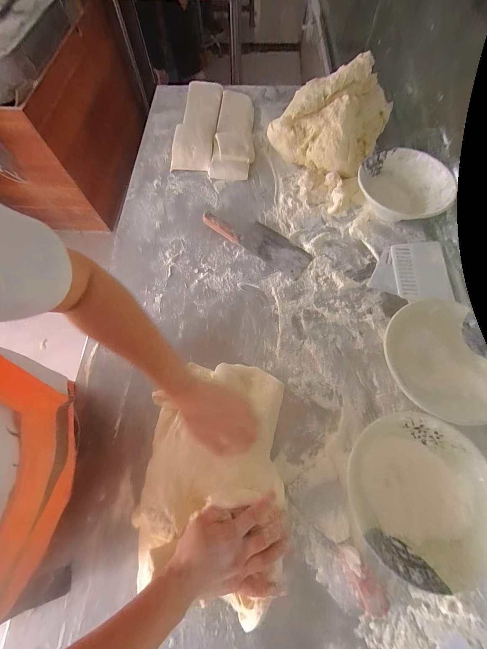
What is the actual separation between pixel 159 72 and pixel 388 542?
2.24 meters

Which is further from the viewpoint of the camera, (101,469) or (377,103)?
(377,103)

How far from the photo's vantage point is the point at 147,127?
789mm

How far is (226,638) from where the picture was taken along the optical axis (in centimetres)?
37.2

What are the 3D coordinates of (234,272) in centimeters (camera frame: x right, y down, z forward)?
(-2.3, -12.4, 60.5)

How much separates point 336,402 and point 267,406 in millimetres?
145

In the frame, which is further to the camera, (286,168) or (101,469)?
(286,168)

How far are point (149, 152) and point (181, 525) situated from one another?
0.93 m

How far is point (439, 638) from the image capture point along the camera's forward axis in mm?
366

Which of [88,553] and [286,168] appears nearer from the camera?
[88,553]

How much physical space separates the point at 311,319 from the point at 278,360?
0.12 metres

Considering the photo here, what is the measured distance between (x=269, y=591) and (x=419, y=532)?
25.0 cm

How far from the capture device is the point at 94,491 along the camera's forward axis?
44.5 cm

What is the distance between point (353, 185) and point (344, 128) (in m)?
0.13

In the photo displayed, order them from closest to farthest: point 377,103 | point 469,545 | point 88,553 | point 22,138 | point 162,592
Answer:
point 162,592
point 469,545
point 88,553
point 377,103
point 22,138

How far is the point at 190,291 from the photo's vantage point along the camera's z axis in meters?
0.59

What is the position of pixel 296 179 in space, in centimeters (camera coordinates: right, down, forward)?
(14.7, -40.5, 70.3)

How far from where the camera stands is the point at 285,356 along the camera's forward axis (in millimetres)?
531

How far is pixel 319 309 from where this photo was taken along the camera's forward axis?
0.57 metres

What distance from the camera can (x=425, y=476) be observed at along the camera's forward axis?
416 mm

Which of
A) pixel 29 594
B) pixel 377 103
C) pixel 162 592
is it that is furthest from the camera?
pixel 377 103

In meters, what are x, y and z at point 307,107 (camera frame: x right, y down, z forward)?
(0.167, -0.566, 0.655)

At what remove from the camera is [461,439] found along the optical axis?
393 millimetres
